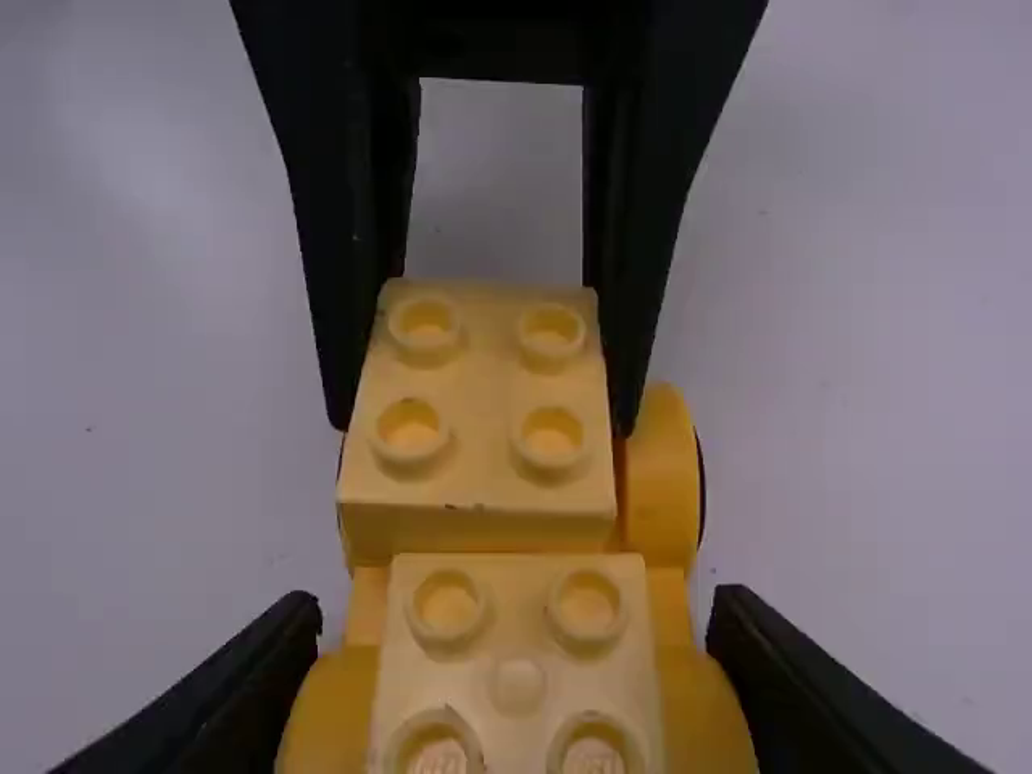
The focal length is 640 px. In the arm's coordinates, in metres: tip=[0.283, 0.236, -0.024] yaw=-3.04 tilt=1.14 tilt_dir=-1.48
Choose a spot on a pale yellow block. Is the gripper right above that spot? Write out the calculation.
Pale yellow block: pixel (324, 740)
Going straight down, the gripper lands at: (522, 626)
Gap right in the image ≈ -0.023 m
Gap up in the image ≈ -0.019 m
Image right, in the arm's axes = (cos(yaw), sin(yaw)) = (cos(-3.04), sin(-3.04)) = (-0.995, -0.101)
Image up, in the arm's axes = (-sin(yaw), cos(yaw)) = (0.101, -0.995)
Move = gap right × image right + gap up × image up = -0.023 × (-0.995, -0.101) + (-0.019) × (0.101, -0.995) = (0.021, 0.021) m
New position = tip + move = (0.283, 0.236) + (0.021, 0.021) = (0.304, 0.257) m
Distance to move = √(0.021² + 0.021²) = 0.030 m
Lined up (within 0.02 m)? 0.030 ≥ 0.02, so no
